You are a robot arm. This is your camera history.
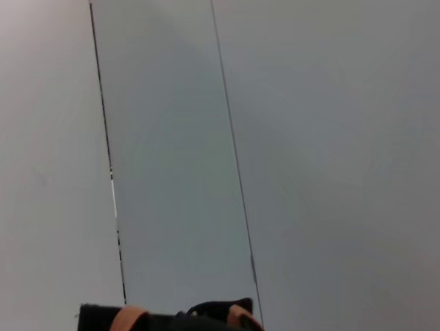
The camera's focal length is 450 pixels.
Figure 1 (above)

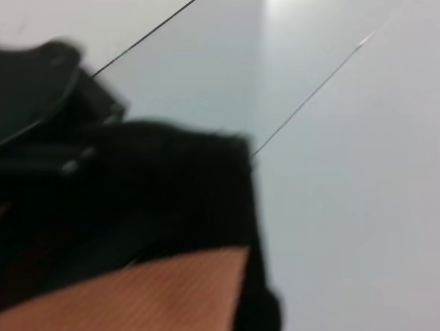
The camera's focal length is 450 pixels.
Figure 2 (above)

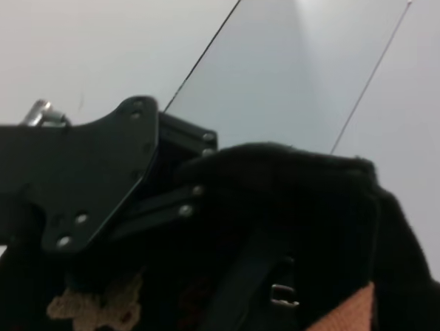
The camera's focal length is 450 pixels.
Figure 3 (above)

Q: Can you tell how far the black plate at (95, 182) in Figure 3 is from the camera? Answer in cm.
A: about 13.8 centimetres
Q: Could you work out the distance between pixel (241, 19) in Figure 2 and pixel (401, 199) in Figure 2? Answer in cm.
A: about 51.4 centimetres
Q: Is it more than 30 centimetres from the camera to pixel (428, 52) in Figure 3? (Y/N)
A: Y
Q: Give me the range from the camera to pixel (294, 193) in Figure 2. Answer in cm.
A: about 68.2 centimetres
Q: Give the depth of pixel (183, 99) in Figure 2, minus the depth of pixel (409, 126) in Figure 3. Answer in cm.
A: 16.1 centimetres
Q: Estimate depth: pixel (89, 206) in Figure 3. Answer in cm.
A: about 13.2 centimetres
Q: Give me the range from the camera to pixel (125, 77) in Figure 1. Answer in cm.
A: about 101.0 centimetres
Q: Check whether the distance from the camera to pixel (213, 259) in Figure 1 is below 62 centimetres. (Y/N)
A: N
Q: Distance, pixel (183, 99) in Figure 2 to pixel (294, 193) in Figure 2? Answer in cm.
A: about 28.6 centimetres
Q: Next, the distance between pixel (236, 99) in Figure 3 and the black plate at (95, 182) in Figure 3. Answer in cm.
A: about 73.2 centimetres
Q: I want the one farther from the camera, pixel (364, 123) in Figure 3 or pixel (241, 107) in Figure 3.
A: pixel (241, 107) in Figure 3
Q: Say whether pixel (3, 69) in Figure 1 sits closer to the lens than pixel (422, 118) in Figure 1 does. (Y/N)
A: N
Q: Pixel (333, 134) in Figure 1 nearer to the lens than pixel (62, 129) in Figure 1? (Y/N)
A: Y
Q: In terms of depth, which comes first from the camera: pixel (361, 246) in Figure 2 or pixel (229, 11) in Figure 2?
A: pixel (361, 246) in Figure 2
